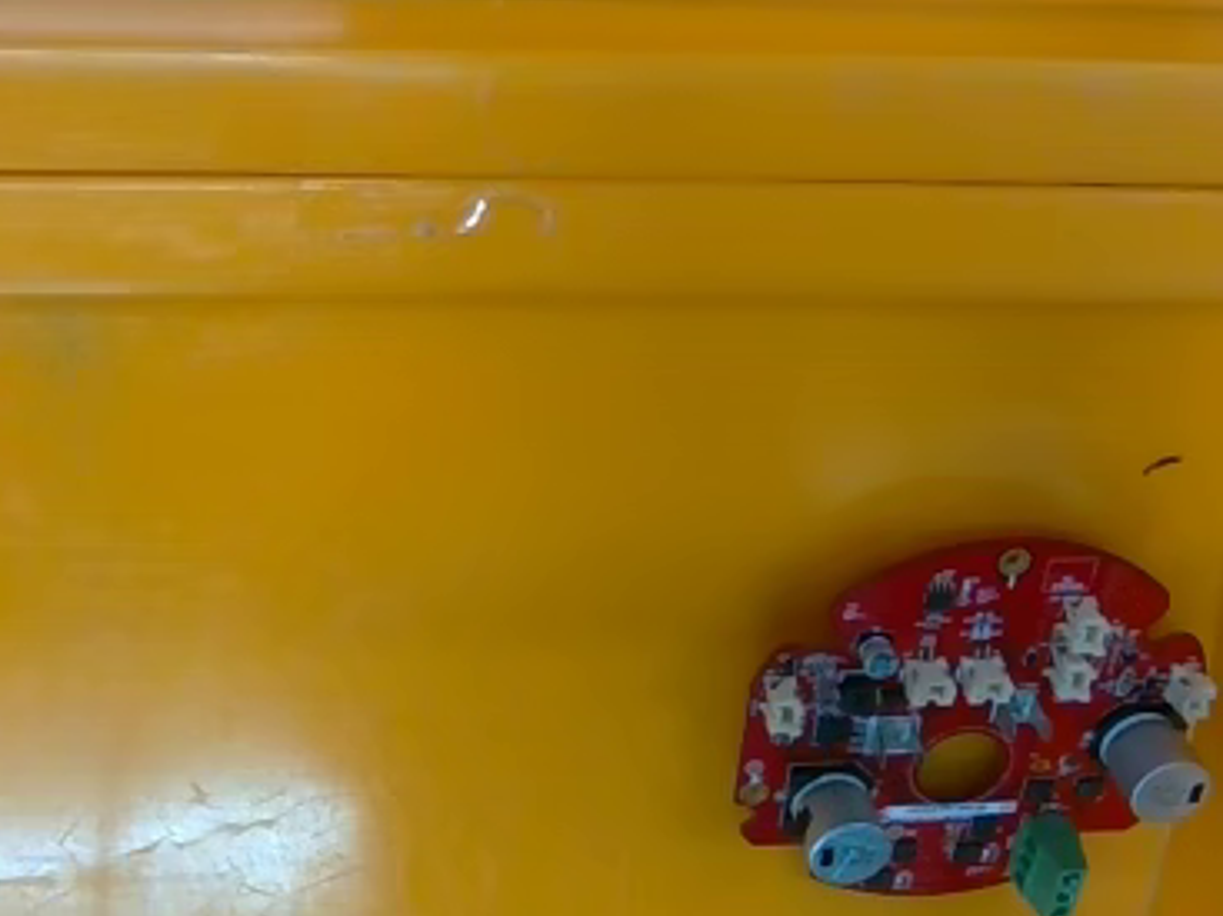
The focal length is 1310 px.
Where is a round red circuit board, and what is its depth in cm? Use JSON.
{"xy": [1038, 651], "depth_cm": 24.6}
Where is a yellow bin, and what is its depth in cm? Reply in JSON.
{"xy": [331, 178], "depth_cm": 15.7}
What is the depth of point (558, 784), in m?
0.264
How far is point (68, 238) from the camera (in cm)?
15.7
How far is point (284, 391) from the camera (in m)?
0.230
